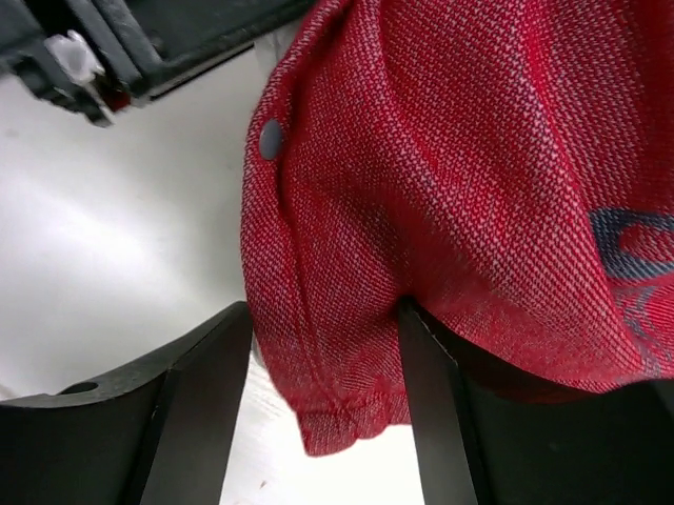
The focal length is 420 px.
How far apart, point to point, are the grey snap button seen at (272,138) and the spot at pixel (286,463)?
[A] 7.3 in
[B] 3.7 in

[A]

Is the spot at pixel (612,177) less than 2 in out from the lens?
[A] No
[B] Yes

[A]

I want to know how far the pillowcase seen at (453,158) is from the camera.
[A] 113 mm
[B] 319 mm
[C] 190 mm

[A]

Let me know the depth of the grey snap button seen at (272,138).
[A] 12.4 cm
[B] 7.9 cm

[A]

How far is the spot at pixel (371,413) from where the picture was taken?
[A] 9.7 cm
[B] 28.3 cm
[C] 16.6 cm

[C]

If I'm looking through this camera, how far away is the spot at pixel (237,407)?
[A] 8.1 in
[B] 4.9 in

[B]

